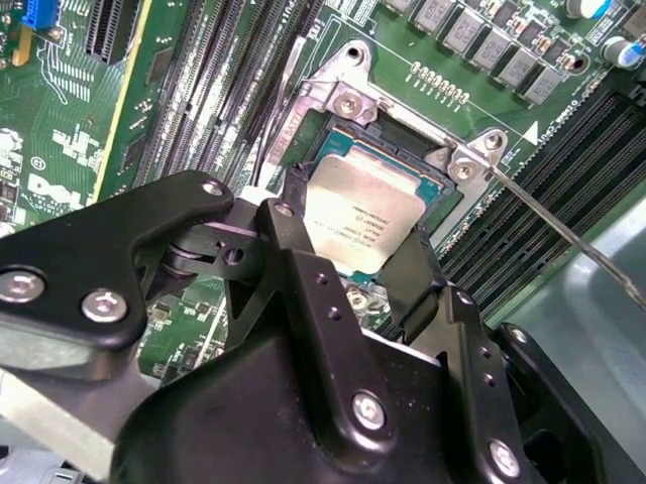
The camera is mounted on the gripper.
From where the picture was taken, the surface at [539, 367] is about 103 millimetres away.
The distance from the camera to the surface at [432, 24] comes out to 114 millimetres.
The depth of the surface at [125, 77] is 97 millimetres.
